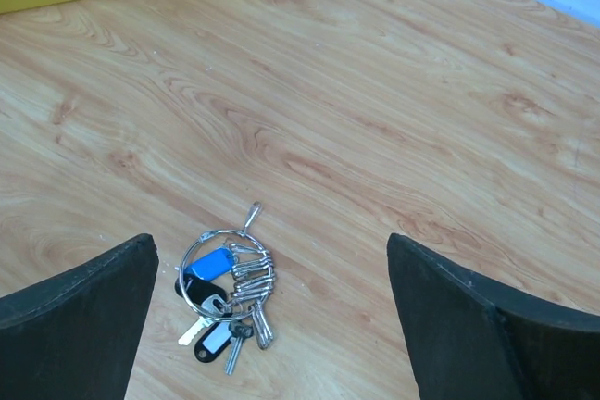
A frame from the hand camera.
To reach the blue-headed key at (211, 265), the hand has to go left.
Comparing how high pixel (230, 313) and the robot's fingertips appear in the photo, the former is lower.
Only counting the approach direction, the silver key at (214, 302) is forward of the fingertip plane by 0.07 m.
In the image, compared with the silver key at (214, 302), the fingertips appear higher.
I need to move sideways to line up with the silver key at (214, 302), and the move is 0.05 m to the left.
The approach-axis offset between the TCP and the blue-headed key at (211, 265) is 0.10 m.
